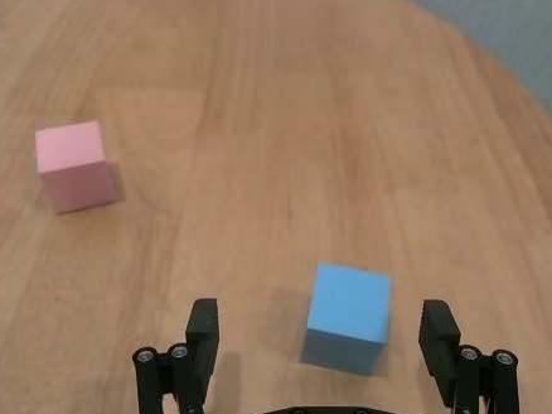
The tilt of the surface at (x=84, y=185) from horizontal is 90 deg.
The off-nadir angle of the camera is 40 deg.
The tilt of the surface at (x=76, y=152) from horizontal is 1 deg.
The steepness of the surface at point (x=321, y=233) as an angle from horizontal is 0 deg.
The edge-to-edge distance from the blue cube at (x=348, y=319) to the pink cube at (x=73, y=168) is 113 mm.
